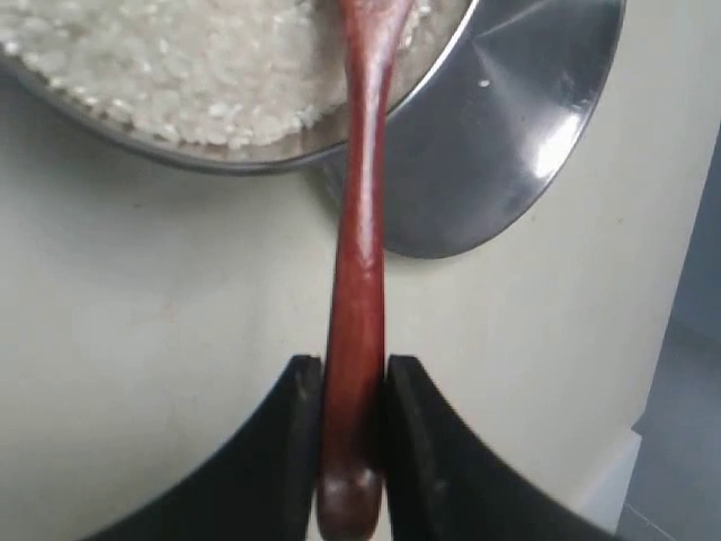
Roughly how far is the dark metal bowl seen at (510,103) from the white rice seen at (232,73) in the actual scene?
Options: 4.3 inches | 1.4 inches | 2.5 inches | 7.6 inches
7.6 inches

